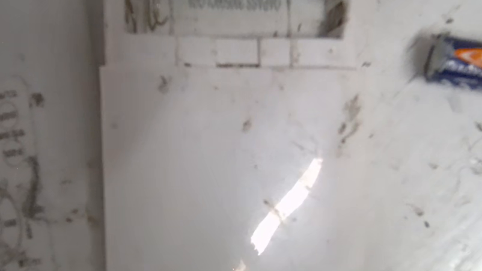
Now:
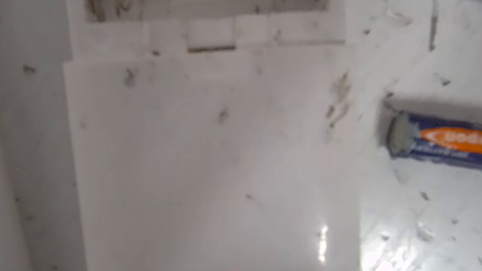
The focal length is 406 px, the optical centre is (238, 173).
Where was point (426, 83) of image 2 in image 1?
out of view
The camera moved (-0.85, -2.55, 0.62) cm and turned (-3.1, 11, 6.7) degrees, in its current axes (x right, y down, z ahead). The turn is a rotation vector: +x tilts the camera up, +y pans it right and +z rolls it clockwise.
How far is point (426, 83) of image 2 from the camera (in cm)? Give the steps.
Same point in image 1: out of view, so can't triangulate
Depth by eye: about 9.2 cm
